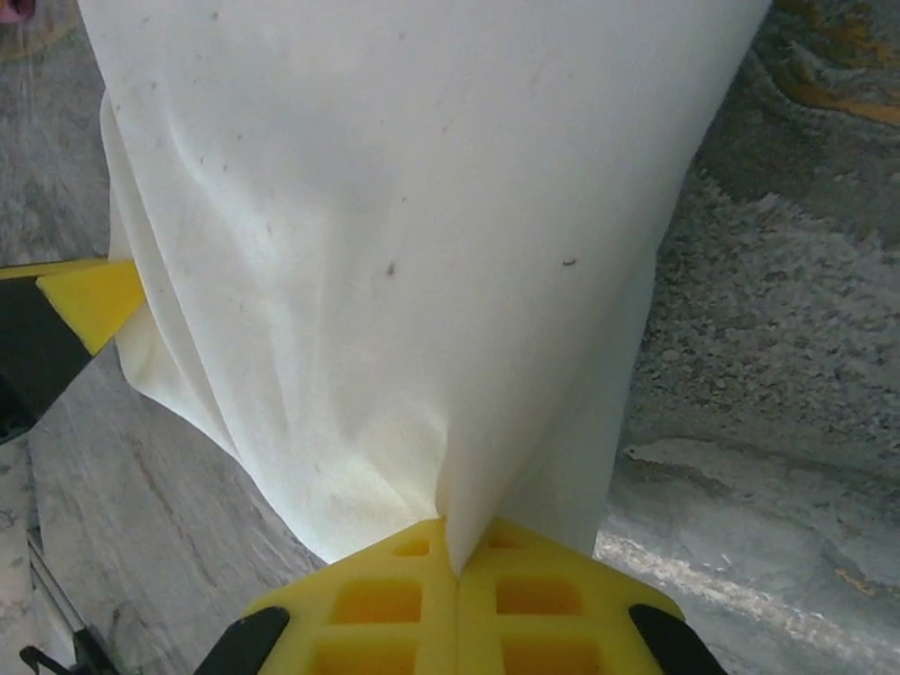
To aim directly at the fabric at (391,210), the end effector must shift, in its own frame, up.
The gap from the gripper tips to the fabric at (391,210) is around 2.8 inches.
